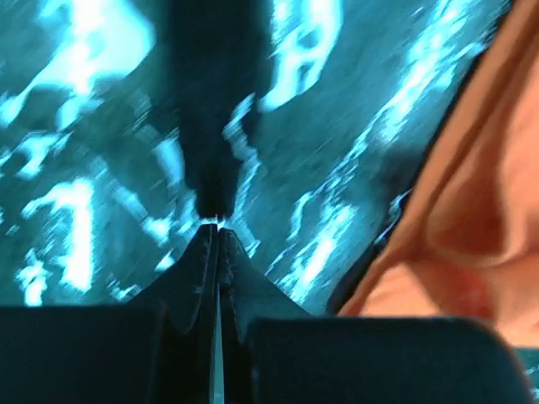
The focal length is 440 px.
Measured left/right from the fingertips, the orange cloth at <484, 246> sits 3.2 inches to the right.
